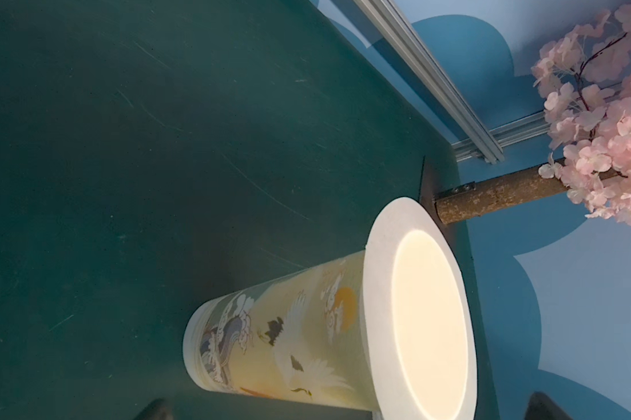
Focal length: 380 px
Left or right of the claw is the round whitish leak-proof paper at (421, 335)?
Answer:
right
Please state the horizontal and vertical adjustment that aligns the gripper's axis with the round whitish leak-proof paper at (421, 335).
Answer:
right 0.032 metres, then down 0.051 metres
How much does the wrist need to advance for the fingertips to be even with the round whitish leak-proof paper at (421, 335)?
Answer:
approximately 0.064 metres
